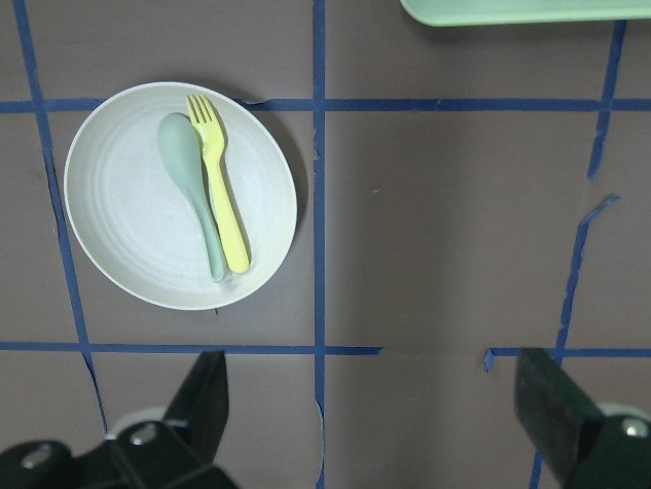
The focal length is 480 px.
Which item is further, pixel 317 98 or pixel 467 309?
pixel 467 309

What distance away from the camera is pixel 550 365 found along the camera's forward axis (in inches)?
4.99

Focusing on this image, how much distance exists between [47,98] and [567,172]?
454 millimetres

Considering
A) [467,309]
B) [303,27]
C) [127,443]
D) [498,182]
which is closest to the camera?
[127,443]

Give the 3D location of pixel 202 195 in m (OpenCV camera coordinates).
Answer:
(-0.107, -0.043, 0.422)

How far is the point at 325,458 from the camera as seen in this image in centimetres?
53.2

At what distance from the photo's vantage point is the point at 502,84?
395 millimetres

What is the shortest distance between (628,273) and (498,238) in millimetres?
131

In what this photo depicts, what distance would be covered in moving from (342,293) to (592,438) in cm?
36.4

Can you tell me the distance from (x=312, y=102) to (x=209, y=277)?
18.7 centimetres

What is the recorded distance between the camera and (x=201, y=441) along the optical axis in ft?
0.38

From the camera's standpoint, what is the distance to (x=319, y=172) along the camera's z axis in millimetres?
427

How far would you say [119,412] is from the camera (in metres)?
0.52

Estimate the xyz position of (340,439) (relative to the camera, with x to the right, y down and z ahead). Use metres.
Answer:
(0.017, 0.211, 0.521)

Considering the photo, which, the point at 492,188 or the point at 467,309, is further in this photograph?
the point at 467,309

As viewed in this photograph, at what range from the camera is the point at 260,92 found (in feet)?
1.33

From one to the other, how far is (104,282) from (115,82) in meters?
0.19

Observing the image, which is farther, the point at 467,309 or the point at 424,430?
the point at 424,430

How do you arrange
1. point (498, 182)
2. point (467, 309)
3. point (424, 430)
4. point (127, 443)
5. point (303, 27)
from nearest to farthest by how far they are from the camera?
point (127, 443) < point (303, 27) < point (498, 182) < point (467, 309) < point (424, 430)

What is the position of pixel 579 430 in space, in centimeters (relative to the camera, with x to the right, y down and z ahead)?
(5.7, 4.2, 10.6)

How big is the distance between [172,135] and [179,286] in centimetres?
14.1

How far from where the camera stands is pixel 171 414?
11.0 centimetres

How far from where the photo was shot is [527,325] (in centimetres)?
46.8
